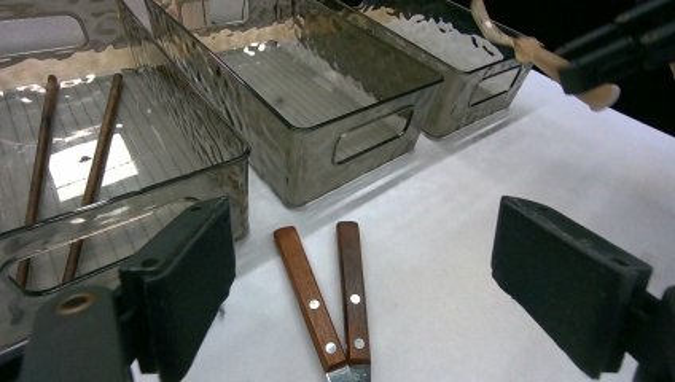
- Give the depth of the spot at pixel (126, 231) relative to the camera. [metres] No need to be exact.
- Depth: 0.23 m.
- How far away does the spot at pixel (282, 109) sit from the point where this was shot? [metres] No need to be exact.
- About 0.35 m from the camera.
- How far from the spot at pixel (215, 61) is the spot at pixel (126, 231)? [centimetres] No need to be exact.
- 14 cm
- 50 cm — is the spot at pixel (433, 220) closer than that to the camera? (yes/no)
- yes
